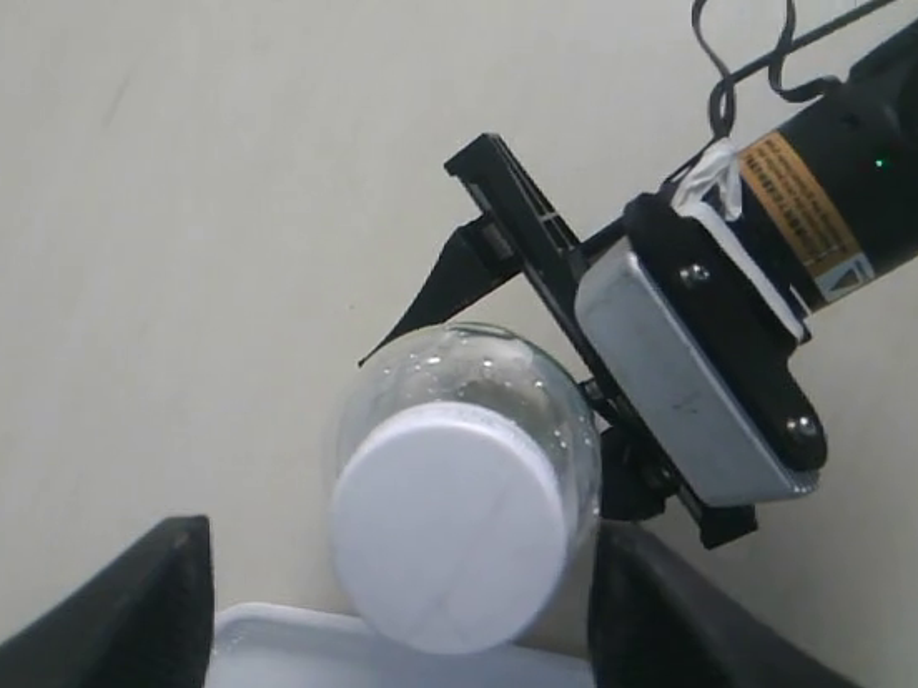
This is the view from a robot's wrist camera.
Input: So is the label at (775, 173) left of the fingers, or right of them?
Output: right
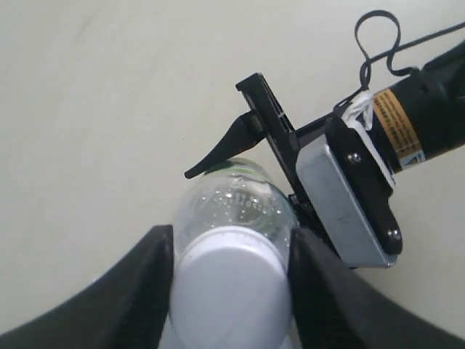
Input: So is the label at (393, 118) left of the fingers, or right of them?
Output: right
